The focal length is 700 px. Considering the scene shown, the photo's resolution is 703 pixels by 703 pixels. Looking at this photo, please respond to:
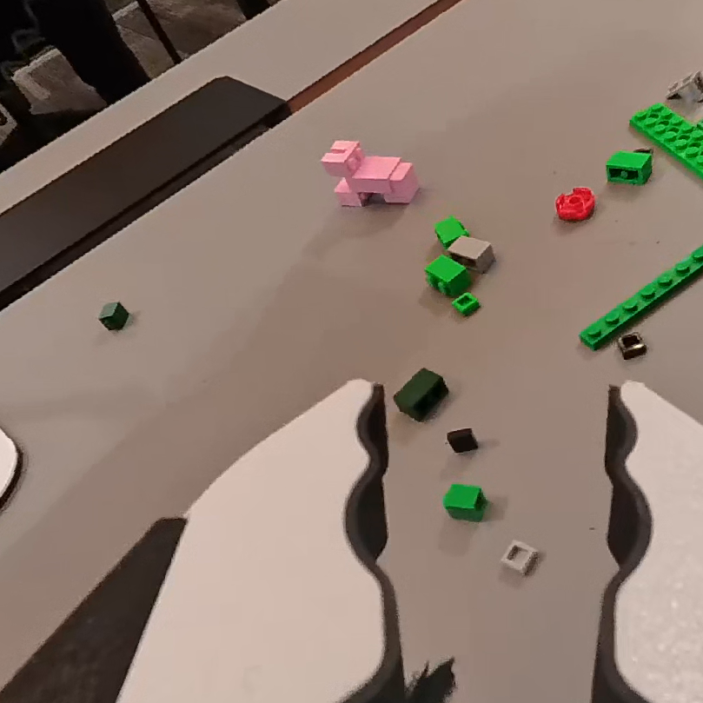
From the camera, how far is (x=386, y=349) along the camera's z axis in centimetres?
27.4

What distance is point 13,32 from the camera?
155.5 centimetres

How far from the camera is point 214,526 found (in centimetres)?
9.5

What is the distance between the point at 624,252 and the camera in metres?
0.255

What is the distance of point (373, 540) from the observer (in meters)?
0.105

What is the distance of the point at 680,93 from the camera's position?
1.001 feet

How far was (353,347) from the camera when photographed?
0.283m
